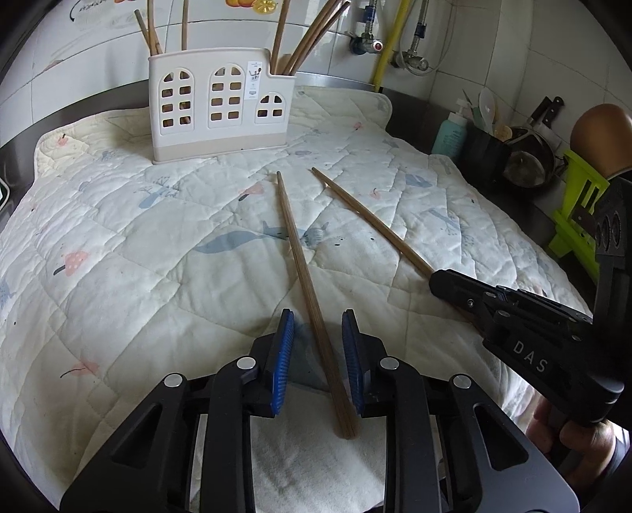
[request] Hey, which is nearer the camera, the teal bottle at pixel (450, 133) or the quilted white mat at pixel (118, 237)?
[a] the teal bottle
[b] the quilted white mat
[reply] b
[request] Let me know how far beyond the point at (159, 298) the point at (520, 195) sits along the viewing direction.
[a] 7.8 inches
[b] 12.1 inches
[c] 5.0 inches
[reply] b
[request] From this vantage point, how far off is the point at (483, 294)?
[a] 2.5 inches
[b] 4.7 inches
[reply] b
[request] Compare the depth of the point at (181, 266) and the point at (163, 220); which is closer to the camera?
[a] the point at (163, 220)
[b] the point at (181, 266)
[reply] b
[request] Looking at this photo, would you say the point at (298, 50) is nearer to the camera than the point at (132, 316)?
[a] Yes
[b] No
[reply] b
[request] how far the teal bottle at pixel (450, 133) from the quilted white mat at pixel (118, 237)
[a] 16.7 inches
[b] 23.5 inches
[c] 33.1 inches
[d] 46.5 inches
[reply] b
